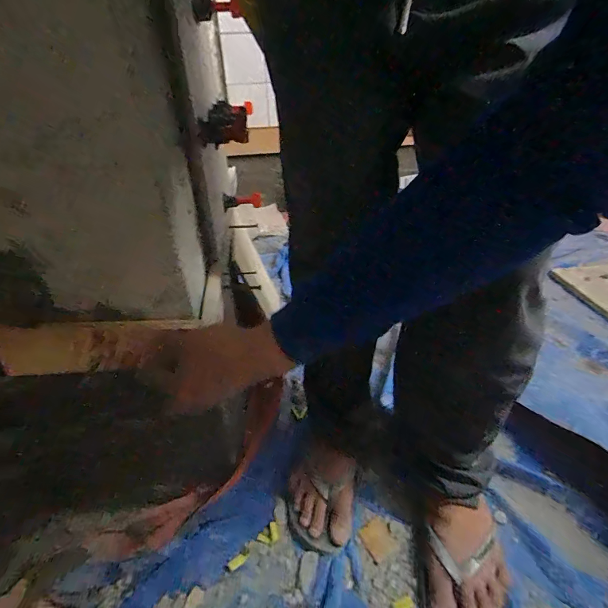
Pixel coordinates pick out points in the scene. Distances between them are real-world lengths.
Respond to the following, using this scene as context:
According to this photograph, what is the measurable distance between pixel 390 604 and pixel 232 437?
30.8 cm

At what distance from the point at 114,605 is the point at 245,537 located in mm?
180

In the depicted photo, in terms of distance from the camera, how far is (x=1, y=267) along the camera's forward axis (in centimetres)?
30.8

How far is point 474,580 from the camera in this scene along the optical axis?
0.449m

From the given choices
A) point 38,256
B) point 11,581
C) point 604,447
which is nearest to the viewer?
point 38,256

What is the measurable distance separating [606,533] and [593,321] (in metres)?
0.568

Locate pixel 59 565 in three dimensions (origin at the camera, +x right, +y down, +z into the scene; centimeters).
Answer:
(-34.1, 36.4, 47.9)

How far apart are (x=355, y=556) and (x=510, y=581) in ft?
0.676

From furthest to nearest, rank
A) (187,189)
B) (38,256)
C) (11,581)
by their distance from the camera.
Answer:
(11,581) > (187,189) > (38,256)

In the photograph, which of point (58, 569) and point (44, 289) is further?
point (58, 569)

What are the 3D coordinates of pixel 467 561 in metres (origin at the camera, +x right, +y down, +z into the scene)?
(0.218, 0.345, 0.466)

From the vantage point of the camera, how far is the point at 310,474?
1.861 feet

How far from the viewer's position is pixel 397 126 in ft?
1.254

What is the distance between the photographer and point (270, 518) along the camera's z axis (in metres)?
0.540

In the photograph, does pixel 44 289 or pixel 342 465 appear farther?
pixel 342 465

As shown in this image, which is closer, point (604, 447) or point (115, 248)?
point (115, 248)

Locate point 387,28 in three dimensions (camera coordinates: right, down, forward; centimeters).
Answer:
(8.6, -28.4, 35.7)

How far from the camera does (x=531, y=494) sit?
0.610m

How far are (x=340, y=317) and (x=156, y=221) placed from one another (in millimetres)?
389

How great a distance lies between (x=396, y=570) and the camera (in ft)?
1.613

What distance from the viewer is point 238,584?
1.575ft

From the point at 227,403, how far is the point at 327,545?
25.7cm

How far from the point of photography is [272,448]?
0.600 m
